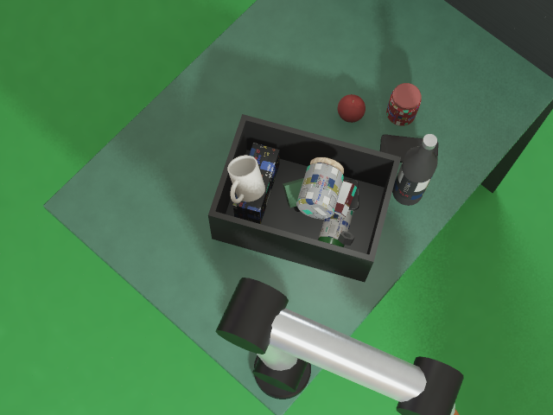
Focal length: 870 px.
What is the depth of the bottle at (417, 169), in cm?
198.5
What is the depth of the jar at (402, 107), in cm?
222.6
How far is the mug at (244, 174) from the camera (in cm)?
194.4
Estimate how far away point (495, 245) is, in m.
2.886
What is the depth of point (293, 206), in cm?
199.6
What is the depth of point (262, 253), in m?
2.071
